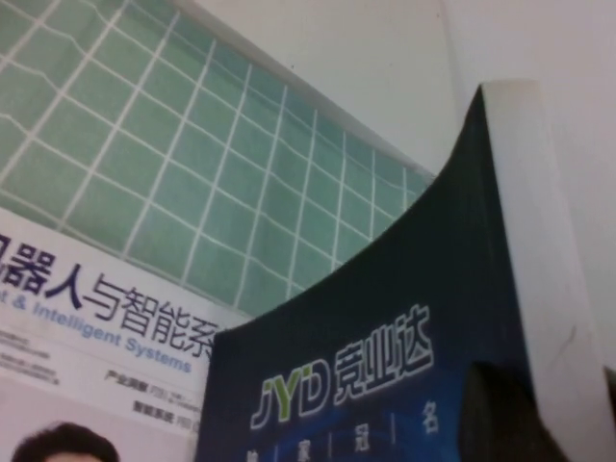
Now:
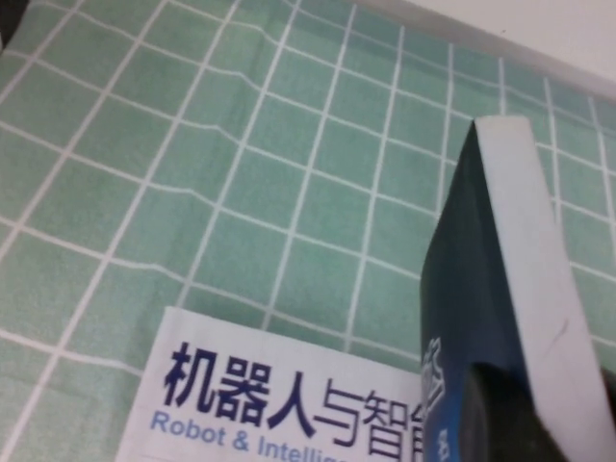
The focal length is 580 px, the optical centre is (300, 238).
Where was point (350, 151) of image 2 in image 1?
[154, 122]
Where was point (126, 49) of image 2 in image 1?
out of view
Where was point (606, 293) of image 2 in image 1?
[322, 264]
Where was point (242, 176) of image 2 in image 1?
[56, 117]
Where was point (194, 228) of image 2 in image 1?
[7, 147]
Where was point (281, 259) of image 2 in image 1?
[79, 188]
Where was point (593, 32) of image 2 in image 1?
[355, 85]
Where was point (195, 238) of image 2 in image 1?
[6, 155]
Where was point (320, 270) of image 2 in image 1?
[110, 203]
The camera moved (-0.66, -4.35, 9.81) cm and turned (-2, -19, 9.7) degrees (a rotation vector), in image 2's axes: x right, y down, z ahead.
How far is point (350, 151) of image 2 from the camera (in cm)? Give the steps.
In image 1: (154, 122)
Lens distortion: small
Without the rotation = (154, 122) rotated by (2, 19, -9.7) degrees = (330, 114)
Shift in y = 114 - 151 = -37 px
Pixels from centre = 114 - 238 = -124 px
Depth = (focal length * move down - pixels from centre * move ahead) / shift = (580 * (-4.35) - (-124) * 9.81) / (-37) = (-2523 - (-1216.44)) / (-37) = -1306.56 / (-37) = 35.3 cm
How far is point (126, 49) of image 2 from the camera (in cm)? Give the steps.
In image 1: out of view, so can't triangulate
Depth ~ 35.9 cm
